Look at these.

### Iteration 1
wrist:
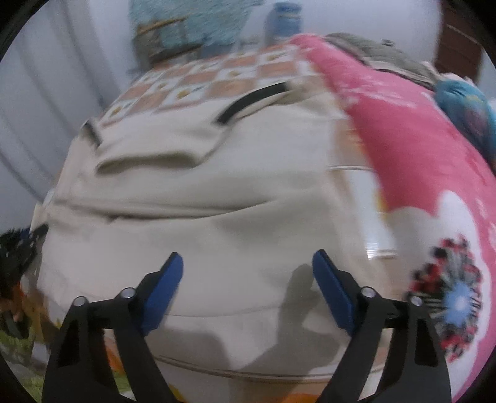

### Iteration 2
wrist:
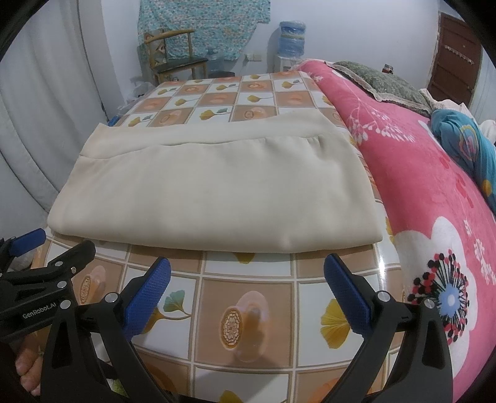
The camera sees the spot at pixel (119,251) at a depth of 207 millimetres.
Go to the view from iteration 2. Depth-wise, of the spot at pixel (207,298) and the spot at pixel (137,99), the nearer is the spot at pixel (207,298).
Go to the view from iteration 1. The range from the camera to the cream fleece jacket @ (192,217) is 175 millimetres.
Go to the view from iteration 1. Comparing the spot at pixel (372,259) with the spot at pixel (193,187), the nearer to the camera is the spot at pixel (372,259).
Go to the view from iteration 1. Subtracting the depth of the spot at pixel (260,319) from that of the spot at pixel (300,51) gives 305 millimetres.
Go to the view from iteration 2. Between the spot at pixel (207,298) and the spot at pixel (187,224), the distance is 79 millimetres.
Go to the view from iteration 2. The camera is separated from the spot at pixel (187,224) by 184 millimetres.
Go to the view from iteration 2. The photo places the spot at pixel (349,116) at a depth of 358 millimetres.
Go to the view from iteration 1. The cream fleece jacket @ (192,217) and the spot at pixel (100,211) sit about 131 millimetres from each other.
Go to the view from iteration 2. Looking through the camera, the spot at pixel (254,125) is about 288 millimetres away.
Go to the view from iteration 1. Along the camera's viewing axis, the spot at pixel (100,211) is 188 millimetres out.
